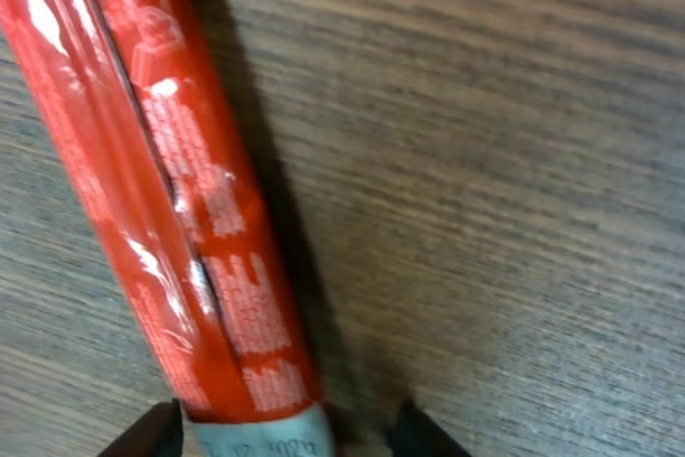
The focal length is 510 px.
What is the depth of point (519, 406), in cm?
8.8
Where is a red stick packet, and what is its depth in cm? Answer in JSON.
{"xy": [100, 27], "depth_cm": 6.8}
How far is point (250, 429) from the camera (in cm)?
8.9
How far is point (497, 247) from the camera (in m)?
0.077
